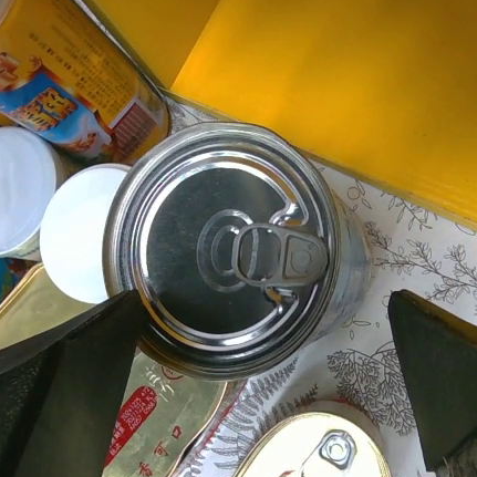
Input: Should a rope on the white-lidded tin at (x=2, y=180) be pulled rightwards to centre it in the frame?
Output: Yes
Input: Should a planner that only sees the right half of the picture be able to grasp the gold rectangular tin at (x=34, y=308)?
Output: No
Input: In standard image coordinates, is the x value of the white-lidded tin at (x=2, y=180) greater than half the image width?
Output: No
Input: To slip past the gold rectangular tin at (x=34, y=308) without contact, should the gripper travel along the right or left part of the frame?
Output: Right
